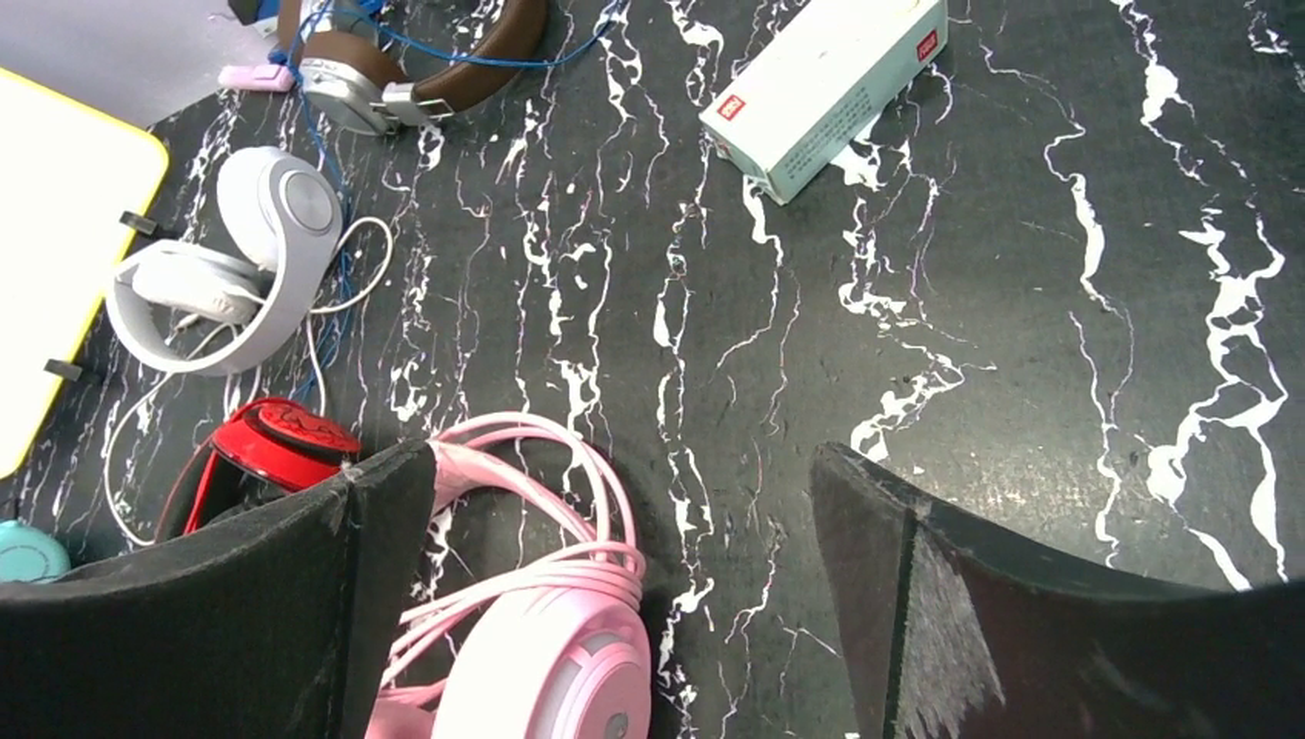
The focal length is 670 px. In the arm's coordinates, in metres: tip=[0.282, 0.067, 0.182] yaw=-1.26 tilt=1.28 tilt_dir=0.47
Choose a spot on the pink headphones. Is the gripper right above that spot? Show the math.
Pink headphones: at (550, 676)
Spot straight below the gripper: (814, 538)
Offset right in the picture ≈ -0.076 m
Offset up in the picture ≈ -0.052 m
Picture right, in the arm's axes = (cos(yaw), sin(yaw)) = (cos(-1.26), sin(-1.26)) = (0.306, -0.952)
Picture up, in the arm's axes = (-sin(yaw), cos(yaw)) = (0.952, 0.306)
Move = offset right × picture right + offset up × picture up = -0.076 × (0.306, -0.952) + (-0.052) × (0.952, 0.306) = (-0.073, 0.056) m
Goal = tip + move = (0.282, 0.067) + (-0.073, 0.056) = (0.209, 0.123) m
Distance to move = √((-0.073)² + 0.056²) = 0.092 m
Lined up (within 0.02 m)? 0.092 ≥ 0.02, so no
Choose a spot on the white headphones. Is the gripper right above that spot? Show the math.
White headphones: at (279, 203)
Spot straight below the gripper: (814, 538)
Offset right in the picture ≈ -0.330 m
Offset up in the picture ≈ 0.237 m
Picture right, in the arm's axes = (cos(yaw), sin(yaw)) = (cos(-1.26), sin(-1.26)) = (0.306, -0.952)
Picture up, in the arm's axes = (-sin(yaw), cos(yaw)) = (0.952, 0.306)
Move = offset right × picture right + offset up × picture up = -0.330 × (0.306, -0.952) + 0.237 × (0.952, 0.306) = (0.125, 0.387) m
Goal = tip + move = (0.282, 0.067) + (0.125, 0.387) = (0.407, 0.454) m
Distance to move = √(0.125² + 0.387²) = 0.407 m
Lined up (within 0.02 m)? 0.407 ≥ 0.02, so no
